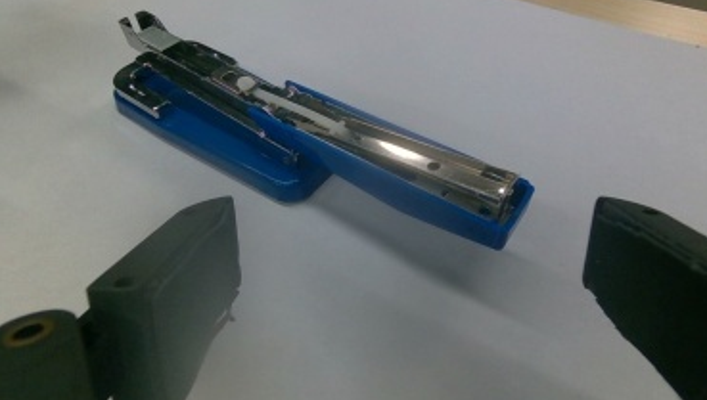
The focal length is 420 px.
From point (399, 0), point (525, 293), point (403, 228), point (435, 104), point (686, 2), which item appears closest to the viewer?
point (525, 293)

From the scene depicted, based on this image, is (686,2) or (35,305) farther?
(686,2)

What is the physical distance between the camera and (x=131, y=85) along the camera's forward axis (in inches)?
8.42

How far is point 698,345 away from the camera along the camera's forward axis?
6.6cm

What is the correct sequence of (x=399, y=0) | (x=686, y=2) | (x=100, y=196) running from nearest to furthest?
(x=100, y=196) → (x=399, y=0) → (x=686, y=2)

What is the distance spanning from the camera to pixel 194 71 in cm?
19.6

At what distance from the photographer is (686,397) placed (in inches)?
2.74

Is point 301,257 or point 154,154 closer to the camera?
point 301,257

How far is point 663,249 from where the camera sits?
7.1 cm

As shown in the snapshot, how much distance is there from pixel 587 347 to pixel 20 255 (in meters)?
0.21

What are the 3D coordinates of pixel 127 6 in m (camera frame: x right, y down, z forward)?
(-0.165, -0.142, 0.306)

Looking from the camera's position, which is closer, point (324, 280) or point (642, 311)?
point (642, 311)

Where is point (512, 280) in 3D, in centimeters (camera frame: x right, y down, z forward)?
(5.9, 3.0, 15.1)

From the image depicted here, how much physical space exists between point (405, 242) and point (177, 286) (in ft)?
0.35

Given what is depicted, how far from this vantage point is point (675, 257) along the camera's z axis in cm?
6.9

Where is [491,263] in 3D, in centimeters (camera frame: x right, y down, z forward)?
(5.2, 2.4, 15.6)

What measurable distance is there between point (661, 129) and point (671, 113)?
1.5 cm

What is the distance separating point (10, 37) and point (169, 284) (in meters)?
0.32

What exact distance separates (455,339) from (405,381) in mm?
22

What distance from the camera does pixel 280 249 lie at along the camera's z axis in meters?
0.17

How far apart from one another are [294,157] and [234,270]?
87 mm

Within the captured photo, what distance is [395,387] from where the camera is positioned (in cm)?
13.1

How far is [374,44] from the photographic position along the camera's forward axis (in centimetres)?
25.7
